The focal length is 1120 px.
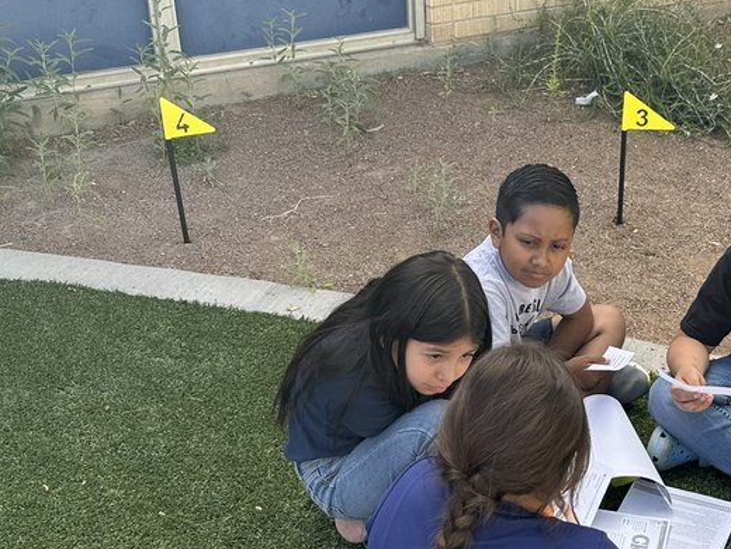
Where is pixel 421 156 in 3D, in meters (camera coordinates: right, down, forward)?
(0.30, -0.61, 6.10)

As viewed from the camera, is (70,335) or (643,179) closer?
(70,335)

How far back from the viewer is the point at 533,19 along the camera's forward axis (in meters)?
7.60

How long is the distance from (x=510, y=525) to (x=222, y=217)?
3841 millimetres

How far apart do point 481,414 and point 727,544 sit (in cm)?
150

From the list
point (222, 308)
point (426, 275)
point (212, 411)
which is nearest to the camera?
point (426, 275)

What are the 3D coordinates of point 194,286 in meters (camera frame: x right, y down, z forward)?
(-0.67, 0.06, 4.64)

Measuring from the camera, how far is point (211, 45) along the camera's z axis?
23.1 ft

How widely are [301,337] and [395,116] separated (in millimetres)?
2780

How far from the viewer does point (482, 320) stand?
105 inches

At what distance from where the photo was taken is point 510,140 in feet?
20.5

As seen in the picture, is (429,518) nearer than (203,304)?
Yes

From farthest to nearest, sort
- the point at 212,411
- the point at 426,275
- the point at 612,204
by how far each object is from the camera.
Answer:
1. the point at 612,204
2. the point at 212,411
3. the point at 426,275

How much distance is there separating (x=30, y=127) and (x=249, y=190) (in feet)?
4.42

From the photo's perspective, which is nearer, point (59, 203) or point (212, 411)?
point (212, 411)

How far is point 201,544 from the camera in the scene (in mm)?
3106

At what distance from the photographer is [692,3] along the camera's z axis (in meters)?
7.76

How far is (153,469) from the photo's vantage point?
136 inches

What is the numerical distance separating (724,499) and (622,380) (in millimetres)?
604

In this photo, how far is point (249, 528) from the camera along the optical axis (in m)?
3.16

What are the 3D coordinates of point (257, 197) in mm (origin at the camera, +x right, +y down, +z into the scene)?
(-512, -361, 5690)

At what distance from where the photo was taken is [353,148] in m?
6.28

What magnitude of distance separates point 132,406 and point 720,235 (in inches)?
108
